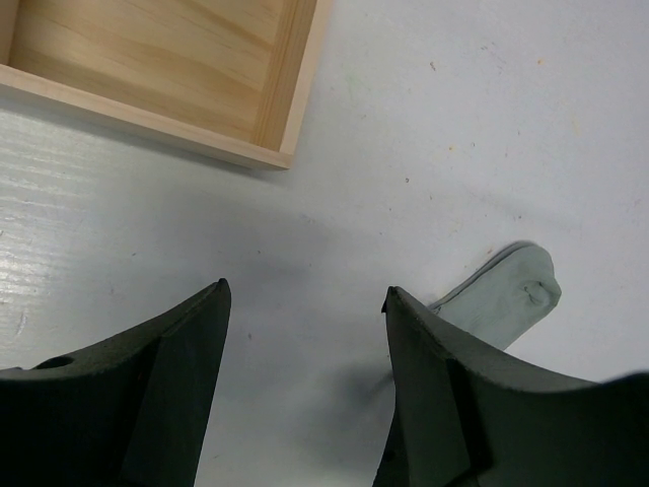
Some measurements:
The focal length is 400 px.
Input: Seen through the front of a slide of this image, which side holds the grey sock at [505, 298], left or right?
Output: Right.
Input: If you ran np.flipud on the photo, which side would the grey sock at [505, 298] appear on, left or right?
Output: Right.
